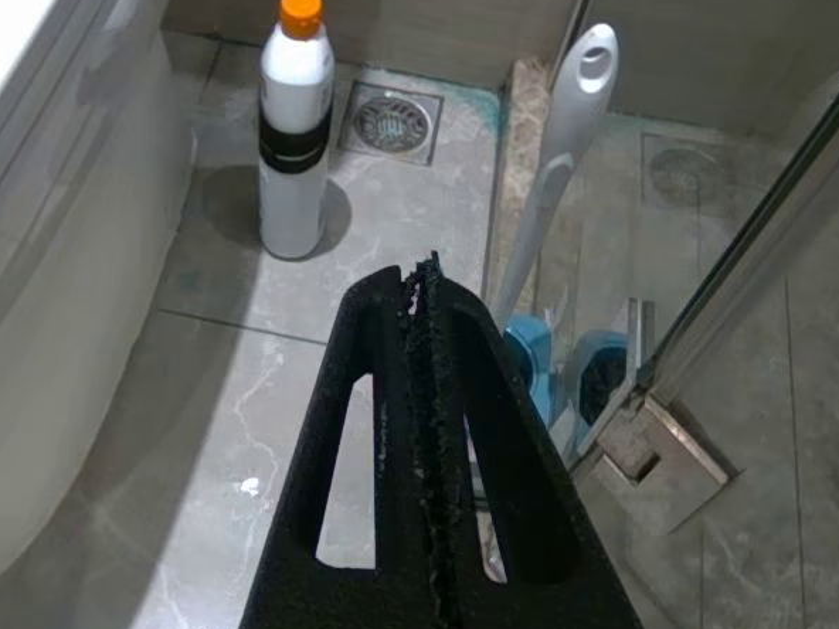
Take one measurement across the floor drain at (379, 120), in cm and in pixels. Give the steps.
Real span ≈ 9.2 cm
Opposite edges: (348, 115), (434, 131)
Span in pixels = √((434 - 348)² + (131 - 115)²) = 87 px
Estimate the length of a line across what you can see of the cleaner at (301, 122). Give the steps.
Real span ≈ 5.8 cm
Opposite edges: (258, 120), (330, 124)
Span in pixels = √((330 - 258)² + (124 - 120)²) = 72 px
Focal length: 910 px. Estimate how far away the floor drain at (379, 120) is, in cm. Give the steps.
Depth = focal length · real span / span in pixels = 910 · 9.2 / 87 = 96.2 cm
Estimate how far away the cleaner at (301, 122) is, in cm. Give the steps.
Depth = focal length · real span / span in pixels = 910 · 5.8 / 72 = 73.3 cm
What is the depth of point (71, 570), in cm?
72.5
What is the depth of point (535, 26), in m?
0.89
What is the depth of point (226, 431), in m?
0.79
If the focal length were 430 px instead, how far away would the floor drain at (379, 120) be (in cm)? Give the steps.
Depth = focal length · real span / span in pixels = 430 · 9.2 / 87 = 45.5 cm
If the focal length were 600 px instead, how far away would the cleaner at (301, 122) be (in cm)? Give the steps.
Depth = focal length · real span / span in pixels = 600 · 5.8 / 72 = 48.3 cm
